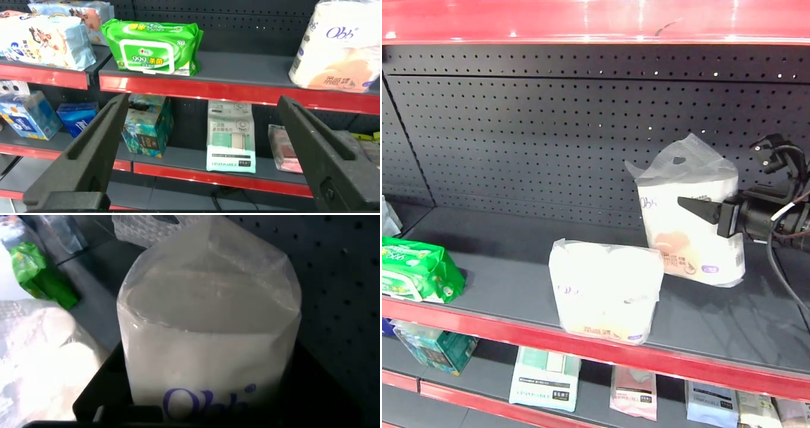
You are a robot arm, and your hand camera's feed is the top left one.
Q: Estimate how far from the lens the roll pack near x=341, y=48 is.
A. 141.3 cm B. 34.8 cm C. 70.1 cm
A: B.
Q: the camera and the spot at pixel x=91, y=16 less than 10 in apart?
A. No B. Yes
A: A.
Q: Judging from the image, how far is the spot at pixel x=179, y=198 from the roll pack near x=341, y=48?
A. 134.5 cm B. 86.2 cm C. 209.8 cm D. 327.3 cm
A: B.
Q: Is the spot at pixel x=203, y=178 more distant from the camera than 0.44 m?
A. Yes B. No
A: A.
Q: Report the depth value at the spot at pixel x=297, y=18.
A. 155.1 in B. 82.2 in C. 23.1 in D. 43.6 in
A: C.
